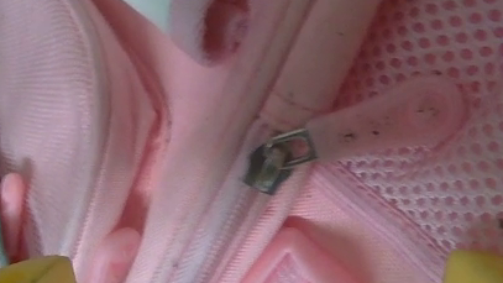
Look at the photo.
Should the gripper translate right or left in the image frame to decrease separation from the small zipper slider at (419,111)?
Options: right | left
right
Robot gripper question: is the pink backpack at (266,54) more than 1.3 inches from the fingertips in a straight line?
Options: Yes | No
Yes
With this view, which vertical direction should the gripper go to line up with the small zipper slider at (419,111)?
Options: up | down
up
